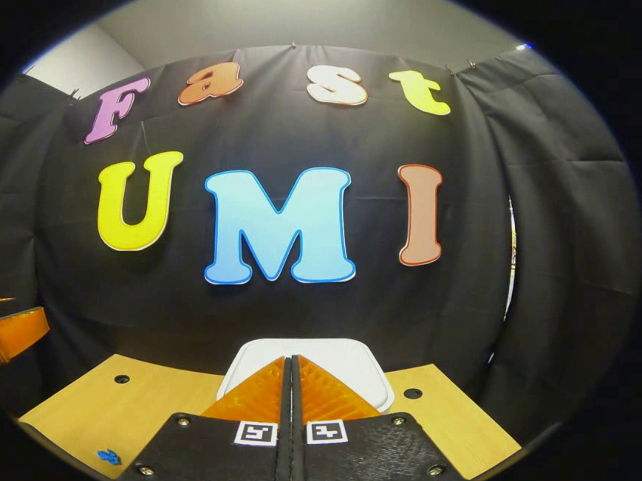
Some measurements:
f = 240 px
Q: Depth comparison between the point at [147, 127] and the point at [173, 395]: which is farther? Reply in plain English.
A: The point at [147, 127] is deeper.
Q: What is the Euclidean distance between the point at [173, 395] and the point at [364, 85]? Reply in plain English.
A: Around 1179 mm.
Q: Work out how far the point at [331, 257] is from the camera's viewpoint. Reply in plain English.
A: Roughly 526 mm.
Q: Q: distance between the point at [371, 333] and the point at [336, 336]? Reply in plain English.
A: The distance is about 100 mm.
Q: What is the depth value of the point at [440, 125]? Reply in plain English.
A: It's roughly 625 mm from the lens.
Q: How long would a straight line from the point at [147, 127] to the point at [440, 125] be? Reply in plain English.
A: Approximately 926 mm.
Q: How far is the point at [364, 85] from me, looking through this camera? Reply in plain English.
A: The camera is 610 mm from the point at [364, 85].
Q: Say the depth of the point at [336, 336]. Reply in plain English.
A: Close to 552 mm.
